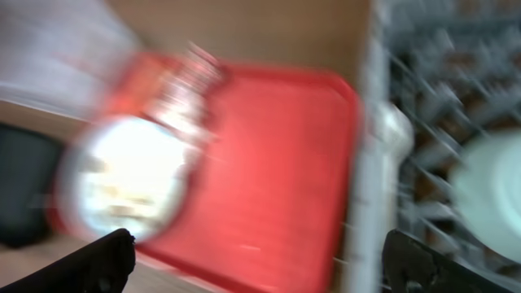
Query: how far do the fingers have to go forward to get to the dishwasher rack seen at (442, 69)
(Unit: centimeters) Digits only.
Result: 25.5
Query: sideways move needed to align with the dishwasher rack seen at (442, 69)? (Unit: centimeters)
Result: 22.1 right
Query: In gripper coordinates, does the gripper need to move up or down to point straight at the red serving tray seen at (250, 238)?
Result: down
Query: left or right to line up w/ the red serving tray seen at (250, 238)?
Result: left
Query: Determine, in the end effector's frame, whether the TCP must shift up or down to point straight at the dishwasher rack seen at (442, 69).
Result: up
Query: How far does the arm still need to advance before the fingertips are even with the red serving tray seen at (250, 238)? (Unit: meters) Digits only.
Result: 0.183
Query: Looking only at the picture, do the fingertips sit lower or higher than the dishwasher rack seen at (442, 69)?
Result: lower
